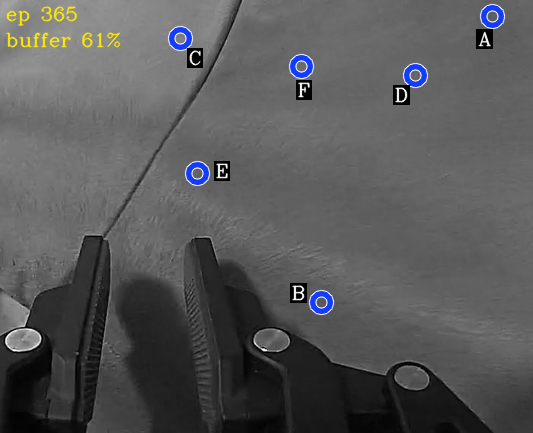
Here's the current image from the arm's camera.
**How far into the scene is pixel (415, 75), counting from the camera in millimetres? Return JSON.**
{"result_mm": 161}

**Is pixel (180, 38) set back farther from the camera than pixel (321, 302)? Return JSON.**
{"result": true}

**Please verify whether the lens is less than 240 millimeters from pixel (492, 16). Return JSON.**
{"result": true}

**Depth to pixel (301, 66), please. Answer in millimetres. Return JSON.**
{"result_mm": 173}

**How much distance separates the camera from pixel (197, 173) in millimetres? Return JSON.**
{"result_mm": 165}

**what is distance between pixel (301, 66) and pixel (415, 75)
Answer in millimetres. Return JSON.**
{"result_mm": 43}

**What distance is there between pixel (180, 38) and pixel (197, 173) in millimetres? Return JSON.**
{"result_mm": 65}

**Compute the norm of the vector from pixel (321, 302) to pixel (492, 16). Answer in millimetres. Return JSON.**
{"result_mm": 115}

